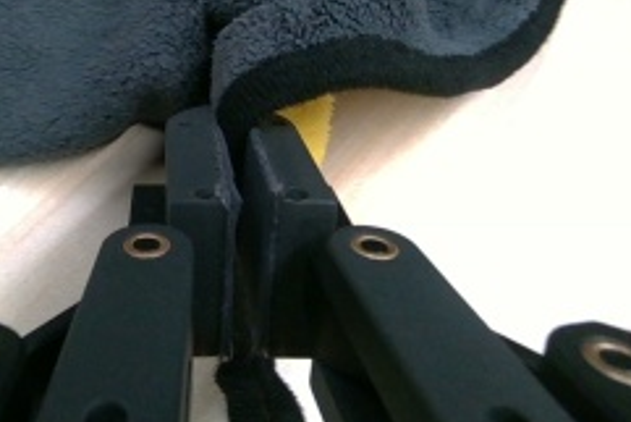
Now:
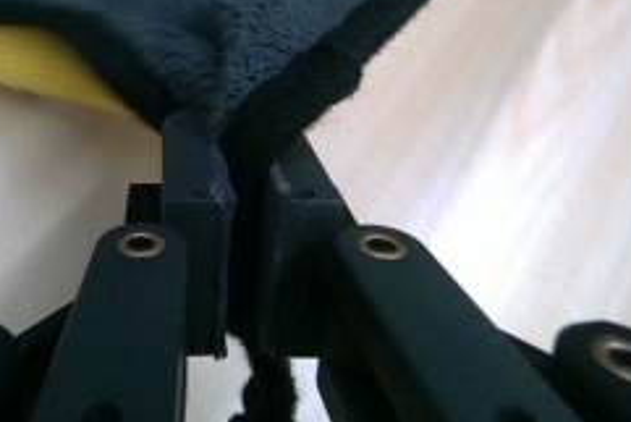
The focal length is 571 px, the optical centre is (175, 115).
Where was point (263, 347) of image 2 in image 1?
on the gripper
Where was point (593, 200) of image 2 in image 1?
out of view
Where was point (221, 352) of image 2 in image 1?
on the gripper
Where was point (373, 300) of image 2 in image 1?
on the gripper
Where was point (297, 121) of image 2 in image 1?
on the gripper
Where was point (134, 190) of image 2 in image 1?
on the gripper
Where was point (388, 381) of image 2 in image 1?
on the gripper
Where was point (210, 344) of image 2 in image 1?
on the gripper
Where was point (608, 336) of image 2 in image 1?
on the gripper
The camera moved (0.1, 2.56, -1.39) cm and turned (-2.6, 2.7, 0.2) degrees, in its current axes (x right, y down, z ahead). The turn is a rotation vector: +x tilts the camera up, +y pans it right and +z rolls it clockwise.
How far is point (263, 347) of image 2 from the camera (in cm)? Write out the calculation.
Same point in image 1: it moves with the camera, so can't triangulate
Depth ≈ 8.3 cm
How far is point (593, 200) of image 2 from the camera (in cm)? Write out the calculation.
Same point in image 1: out of view, so can't triangulate
Depth ≈ 17.5 cm
